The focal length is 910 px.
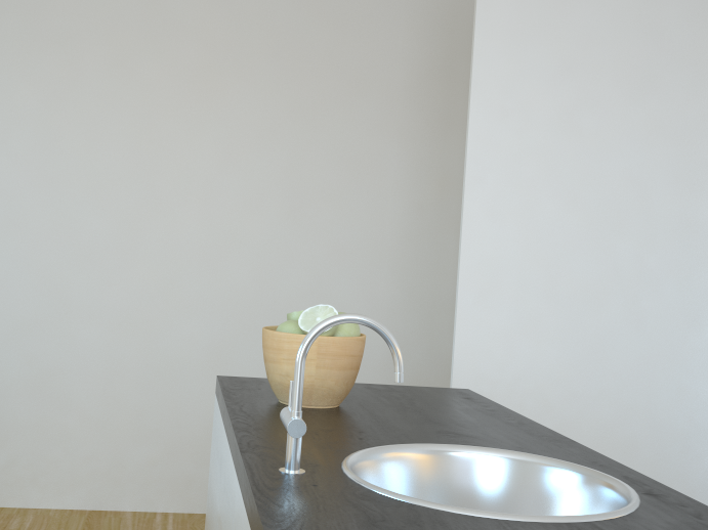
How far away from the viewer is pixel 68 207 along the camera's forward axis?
4.16 m

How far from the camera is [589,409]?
3206mm

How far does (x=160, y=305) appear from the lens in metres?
4.25

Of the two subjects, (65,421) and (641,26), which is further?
(65,421)

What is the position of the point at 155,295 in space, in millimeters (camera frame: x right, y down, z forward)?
(-934, 142, 4240)

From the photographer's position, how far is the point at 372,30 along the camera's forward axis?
4.42 metres

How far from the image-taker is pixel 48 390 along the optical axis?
416 centimetres

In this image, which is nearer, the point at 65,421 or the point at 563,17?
the point at 563,17

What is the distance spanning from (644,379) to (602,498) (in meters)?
2.02

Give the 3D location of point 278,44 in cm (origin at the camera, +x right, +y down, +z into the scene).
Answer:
(-37, -107, 433)

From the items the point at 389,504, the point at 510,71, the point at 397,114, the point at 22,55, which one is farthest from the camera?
the point at 397,114

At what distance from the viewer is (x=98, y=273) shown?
4.19 metres

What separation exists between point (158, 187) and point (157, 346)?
0.75 m

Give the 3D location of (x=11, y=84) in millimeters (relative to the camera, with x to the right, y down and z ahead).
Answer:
(-1586, -836, 4094)

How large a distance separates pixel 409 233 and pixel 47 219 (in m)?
1.72

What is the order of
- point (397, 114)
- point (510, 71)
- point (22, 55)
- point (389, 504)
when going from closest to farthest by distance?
point (389, 504) → point (510, 71) → point (22, 55) → point (397, 114)

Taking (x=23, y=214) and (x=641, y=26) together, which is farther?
(x=23, y=214)

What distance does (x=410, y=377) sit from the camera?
14.7ft

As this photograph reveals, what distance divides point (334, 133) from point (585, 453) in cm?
306

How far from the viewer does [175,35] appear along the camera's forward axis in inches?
167

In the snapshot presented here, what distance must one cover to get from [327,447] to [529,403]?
74.3 inches

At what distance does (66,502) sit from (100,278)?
1.04 m

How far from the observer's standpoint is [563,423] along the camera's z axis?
10.5 ft
